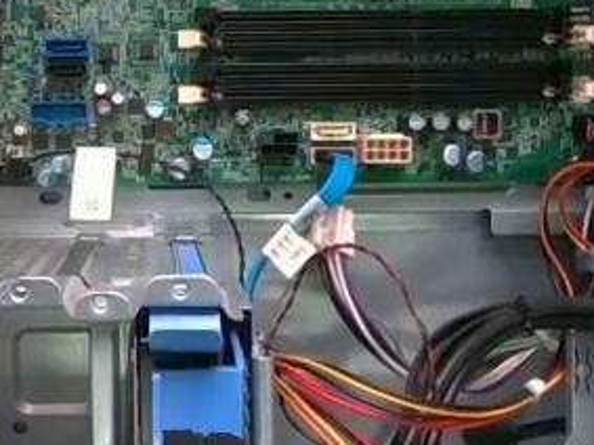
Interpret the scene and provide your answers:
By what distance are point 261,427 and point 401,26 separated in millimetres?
181

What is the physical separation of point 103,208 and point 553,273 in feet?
0.588

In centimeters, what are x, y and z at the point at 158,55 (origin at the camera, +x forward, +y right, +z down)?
(31.5, -5.3, -6.5)

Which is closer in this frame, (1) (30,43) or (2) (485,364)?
(1) (30,43)

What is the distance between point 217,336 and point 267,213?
156 mm

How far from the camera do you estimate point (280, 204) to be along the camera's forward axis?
33.7 centimetres

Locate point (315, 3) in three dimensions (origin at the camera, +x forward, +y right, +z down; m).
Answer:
(0.324, 0.007, -0.086)

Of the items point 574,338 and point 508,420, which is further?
point 508,420

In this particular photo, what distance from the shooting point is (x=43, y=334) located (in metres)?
0.335

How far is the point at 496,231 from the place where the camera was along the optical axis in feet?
1.149

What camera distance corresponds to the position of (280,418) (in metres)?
0.353

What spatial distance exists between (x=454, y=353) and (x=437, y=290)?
49mm

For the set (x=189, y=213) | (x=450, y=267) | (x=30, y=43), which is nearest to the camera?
(x=30, y=43)

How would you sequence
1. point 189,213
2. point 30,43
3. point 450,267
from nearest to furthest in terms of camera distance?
point 30,43 → point 189,213 → point 450,267

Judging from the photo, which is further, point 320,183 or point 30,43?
point 320,183

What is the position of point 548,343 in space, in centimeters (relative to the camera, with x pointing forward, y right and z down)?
(34.1, 9.4, 4.5)

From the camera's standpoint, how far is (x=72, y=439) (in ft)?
1.119

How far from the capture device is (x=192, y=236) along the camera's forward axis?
1.091ft

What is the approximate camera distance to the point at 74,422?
34.1 cm

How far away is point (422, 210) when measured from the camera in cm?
35.0

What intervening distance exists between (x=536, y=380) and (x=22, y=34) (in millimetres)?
224

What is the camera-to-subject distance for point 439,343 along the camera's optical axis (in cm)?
31.6

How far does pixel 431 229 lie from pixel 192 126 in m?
0.107
